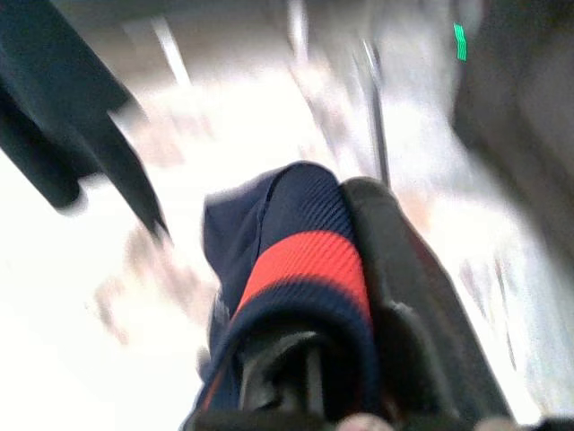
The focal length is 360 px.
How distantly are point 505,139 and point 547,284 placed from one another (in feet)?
1.115

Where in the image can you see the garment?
(300, 260)

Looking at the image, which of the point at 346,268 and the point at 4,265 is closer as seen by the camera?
the point at 346,268

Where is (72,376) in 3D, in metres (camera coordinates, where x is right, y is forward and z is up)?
(-0.447, 0.749, -0.345)

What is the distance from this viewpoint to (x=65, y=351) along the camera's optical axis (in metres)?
0.774

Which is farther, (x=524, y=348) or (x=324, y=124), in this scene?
(x=324, y=124)

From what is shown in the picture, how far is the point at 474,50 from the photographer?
804mm

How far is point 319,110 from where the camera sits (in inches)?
44.57

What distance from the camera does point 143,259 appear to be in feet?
2.852

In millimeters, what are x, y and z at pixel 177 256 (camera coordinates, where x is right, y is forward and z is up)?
(-266, 871, -111)

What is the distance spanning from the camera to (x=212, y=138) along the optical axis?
1077mm

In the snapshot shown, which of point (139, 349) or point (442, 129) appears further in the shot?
point (442, 129)

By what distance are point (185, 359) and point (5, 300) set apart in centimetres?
45.8

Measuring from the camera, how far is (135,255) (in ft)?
2.873

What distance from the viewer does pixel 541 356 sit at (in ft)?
2.396

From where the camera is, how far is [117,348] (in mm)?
769

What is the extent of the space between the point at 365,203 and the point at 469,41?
918 millimetres

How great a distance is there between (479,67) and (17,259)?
1.176 m
